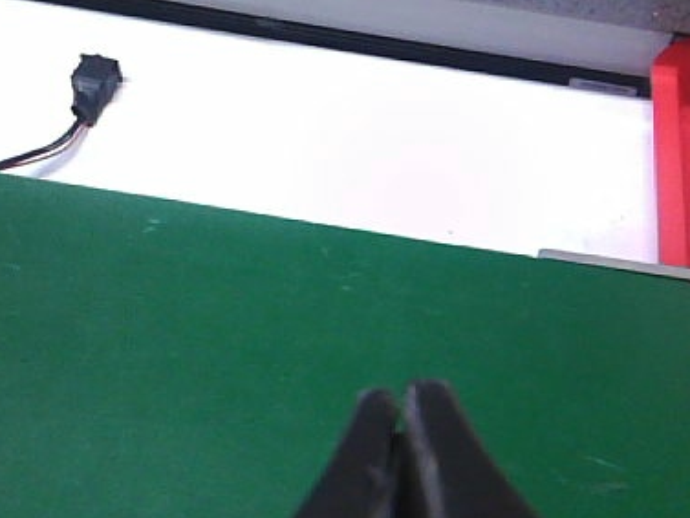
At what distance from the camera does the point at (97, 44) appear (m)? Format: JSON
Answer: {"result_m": 0.513}
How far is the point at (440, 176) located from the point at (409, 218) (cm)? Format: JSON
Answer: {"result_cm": 3.3}
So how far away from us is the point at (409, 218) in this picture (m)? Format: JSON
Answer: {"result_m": 0.449}
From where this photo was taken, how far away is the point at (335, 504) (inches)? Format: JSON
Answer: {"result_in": 3.4}
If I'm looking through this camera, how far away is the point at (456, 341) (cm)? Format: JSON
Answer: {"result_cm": 33.0}
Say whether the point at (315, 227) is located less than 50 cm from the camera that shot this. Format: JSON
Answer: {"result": true}
